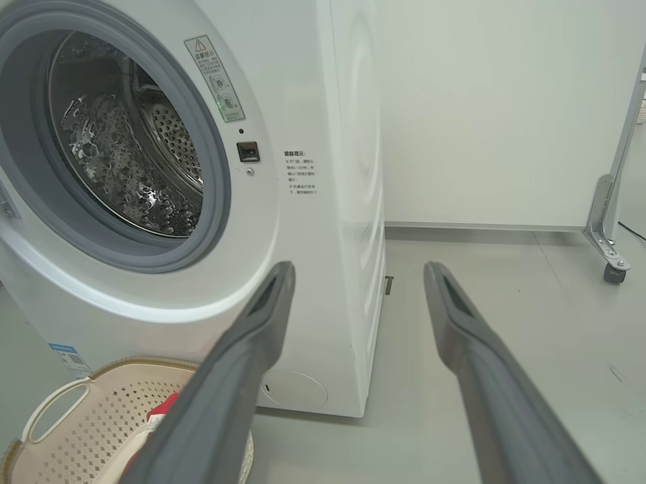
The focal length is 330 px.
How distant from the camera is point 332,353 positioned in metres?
0.453

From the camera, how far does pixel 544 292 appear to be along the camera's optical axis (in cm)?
77.2

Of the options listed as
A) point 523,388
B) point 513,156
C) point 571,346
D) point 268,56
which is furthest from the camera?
point 513,156

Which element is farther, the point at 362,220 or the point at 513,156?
the point at 513,156

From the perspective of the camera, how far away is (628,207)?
1.098 m

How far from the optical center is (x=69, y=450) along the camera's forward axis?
1.532ft

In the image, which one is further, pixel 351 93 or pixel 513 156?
pixel 513 156

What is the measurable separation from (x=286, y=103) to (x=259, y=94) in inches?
1.00

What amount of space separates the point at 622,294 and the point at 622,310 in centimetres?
6.3

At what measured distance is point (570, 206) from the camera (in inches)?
33.33

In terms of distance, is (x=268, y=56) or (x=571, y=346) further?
(x=571, y=346)

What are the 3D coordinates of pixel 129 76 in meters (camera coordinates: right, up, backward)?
(-0.402, 0.344, -0.734)

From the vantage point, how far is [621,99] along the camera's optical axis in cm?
69.4

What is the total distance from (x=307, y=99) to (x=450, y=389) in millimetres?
539

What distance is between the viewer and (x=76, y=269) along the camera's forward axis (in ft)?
1.669

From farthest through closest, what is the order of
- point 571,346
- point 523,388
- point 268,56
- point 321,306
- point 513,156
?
1. point 513,156
2. point 571,346
3. point 321,306
4. point 268,56
5. point 523,388

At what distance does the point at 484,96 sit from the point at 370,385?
2.280 feet

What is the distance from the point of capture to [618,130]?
0.725 metres

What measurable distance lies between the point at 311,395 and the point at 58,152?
52.1cm

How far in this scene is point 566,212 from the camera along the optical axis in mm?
859

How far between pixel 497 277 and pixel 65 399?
104.3cm

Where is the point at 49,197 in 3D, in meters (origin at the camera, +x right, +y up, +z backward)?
(-0.371, 0.060, -0.472)

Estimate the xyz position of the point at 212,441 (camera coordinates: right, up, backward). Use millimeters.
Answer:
(-19, -35, -57)
